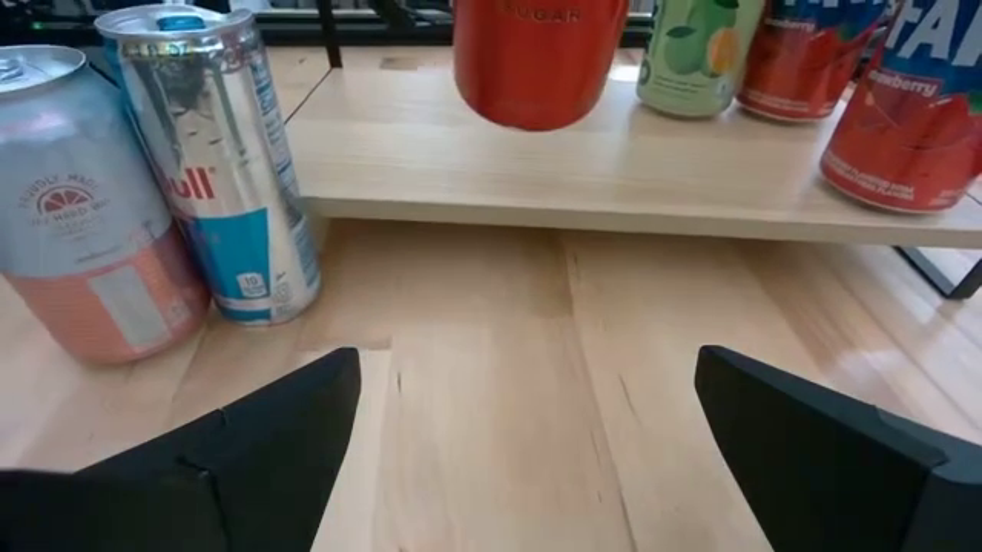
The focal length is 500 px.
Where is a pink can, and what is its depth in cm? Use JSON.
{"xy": [92, 230], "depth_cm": 18.3}
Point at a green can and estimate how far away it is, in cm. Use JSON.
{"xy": [692, 55], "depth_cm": 31.0}
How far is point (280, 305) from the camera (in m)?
0.239
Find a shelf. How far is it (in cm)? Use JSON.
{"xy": [616, 175], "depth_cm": 28.1}
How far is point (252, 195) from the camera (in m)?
0.202
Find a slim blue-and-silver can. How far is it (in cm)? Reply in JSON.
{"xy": [223, 169], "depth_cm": 19.1}
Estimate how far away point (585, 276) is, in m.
0.280
